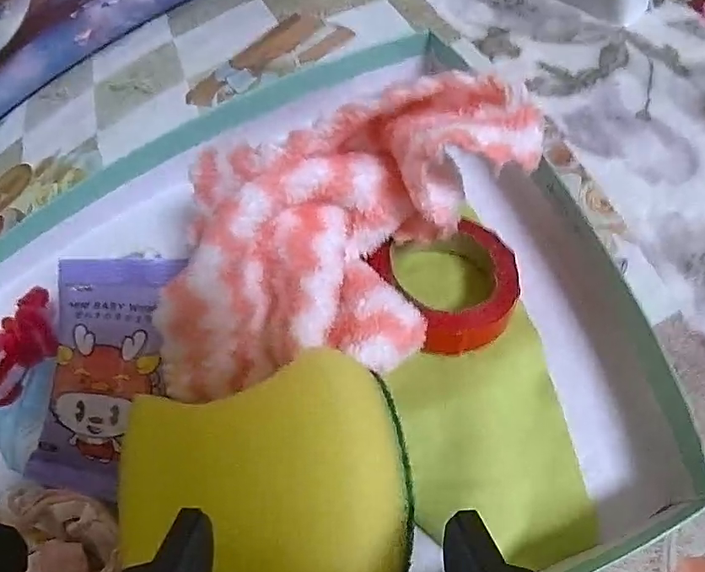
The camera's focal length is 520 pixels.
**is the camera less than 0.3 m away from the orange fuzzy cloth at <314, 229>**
Yes

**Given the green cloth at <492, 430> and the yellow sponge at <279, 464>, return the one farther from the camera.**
It would be the green cloth.

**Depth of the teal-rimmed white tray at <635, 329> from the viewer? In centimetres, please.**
The depth is 15.9 cm.

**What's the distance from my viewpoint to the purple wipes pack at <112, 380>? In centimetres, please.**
The depth is 17.5 cm.

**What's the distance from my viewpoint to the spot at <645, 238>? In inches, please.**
I'd estimate 7.7 in.

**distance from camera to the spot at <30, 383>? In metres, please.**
0.188 m from the camera.

